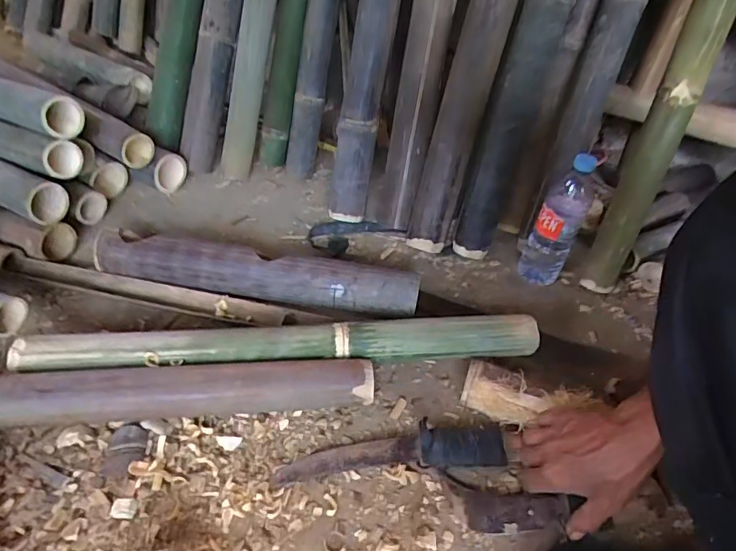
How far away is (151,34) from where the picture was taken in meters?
1.503

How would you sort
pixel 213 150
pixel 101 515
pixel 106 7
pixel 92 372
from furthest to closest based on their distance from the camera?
pixel 106 7, pixel 213 150, pixel 92 372, pixel 101 515

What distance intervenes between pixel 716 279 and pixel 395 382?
1.455 ft

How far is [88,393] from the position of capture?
0.537 m

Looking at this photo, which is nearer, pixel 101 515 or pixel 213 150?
pixel 101 515

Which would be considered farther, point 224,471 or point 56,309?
point 56,309

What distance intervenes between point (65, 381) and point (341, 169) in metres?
0.548

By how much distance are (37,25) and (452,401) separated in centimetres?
164.2

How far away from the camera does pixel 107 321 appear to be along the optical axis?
703 millimetres

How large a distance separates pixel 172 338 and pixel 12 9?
1.554 m

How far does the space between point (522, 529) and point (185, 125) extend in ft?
3.012

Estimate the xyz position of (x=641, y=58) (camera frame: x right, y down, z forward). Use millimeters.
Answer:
(514, -408, 913)

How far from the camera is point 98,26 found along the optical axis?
1.467m

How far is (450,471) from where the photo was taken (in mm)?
561

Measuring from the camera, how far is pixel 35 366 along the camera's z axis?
1.880 feet

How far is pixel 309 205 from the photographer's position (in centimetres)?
95.5

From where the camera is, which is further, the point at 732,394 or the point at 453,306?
the point at 453,306

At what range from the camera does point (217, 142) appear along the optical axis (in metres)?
1.018

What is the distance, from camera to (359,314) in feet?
2.362

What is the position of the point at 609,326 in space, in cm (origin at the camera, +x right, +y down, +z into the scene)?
(39.0, 8.2, 78.4)

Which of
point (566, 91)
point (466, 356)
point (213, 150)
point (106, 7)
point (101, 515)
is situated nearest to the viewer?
point (101, 515)

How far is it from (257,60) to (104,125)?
12.56 inches

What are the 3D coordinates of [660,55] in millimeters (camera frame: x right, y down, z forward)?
(552, -416, 917)
